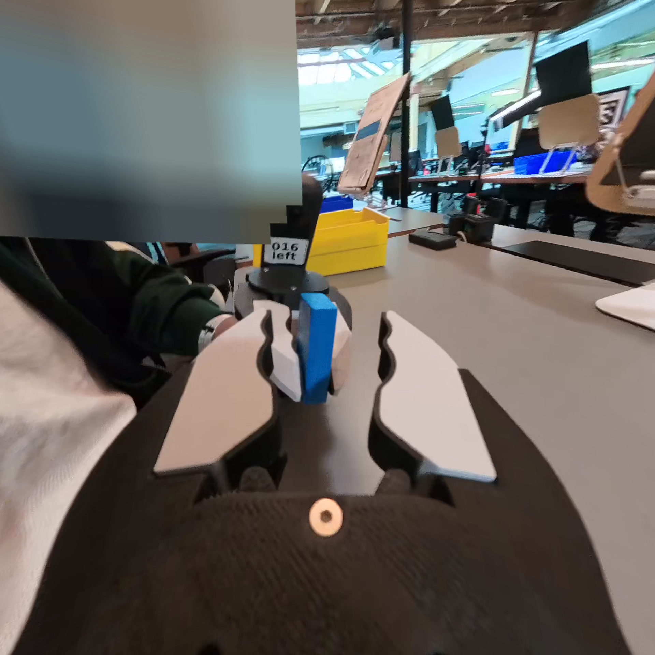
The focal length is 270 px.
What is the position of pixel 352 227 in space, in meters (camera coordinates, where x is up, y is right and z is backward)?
(0.199, 0.049, -0.547)

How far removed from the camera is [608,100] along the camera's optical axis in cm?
207.2

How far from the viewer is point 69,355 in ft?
0.81

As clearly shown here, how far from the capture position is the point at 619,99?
2019 mm

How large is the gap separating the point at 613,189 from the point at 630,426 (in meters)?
0.27

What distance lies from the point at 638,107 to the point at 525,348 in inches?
11.42

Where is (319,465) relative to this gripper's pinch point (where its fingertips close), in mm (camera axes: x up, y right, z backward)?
(-118, -6, -76)

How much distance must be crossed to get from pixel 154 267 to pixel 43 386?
204 millimetres

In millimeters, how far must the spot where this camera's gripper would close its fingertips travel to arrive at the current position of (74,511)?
113

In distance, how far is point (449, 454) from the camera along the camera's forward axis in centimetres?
6.6

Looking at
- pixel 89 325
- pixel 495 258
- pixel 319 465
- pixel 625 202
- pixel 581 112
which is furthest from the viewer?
pixel 581 112

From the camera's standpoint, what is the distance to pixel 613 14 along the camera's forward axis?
4.77m

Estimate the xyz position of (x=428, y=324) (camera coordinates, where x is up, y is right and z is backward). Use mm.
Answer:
(4, 140, -383)

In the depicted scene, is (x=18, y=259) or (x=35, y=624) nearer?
(x=35, y=624)

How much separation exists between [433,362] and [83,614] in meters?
0.10

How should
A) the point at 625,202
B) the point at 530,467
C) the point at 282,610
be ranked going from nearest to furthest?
the point at 282,610 < the point at 530,467 < the point at 625,202

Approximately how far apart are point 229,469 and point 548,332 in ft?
1.30

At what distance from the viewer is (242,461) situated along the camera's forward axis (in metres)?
0.07

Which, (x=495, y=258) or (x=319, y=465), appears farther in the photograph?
(x=495, y=258)

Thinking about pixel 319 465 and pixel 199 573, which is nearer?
pixel 199 573

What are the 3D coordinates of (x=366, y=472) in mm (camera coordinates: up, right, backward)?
(-112, 30, -211)

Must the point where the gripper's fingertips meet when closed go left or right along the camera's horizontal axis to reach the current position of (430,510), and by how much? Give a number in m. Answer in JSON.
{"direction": "right", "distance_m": 0.020}

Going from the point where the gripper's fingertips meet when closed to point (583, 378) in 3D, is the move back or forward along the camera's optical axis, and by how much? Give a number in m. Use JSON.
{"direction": "forward", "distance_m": 0.118}

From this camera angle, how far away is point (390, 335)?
10.9cm

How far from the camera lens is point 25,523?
0.528 ft

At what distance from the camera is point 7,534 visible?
151 millimetres

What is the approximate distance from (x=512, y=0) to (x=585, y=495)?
822.8 centimetres
